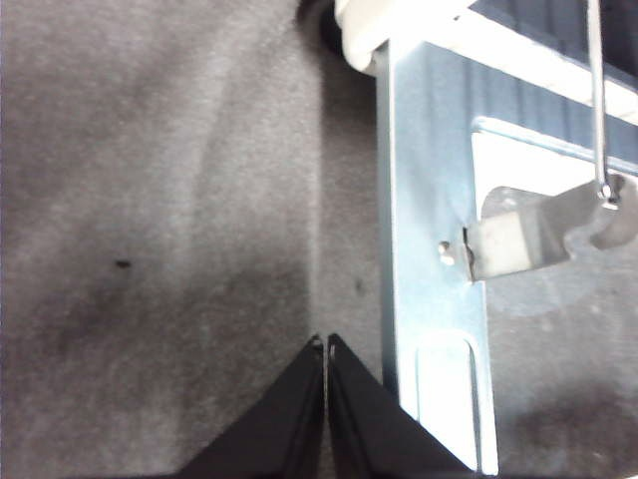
- Camera distance of the spot at (3, 308)? In cm, please. Digits only.
= 10
- Please report the distance between the lens and the spot at (359, 272). In cm, please. Digits only.
= 15
- Checking: how far is the spot at (141, 172) from my camera right now? In cm, please. Digits only.
= 12
- How long would a straight line from the spot at (305, 391) to the spot at (359, 272) be? In cm, please. Digits only.
= 6
- Distance, the spot at (3, 308) to the spot at (480, 373)? In cm, please. Digits only.
= 11
- Report the depth value at the spot at (480, 373). In cm, please. Digits only.
= 11
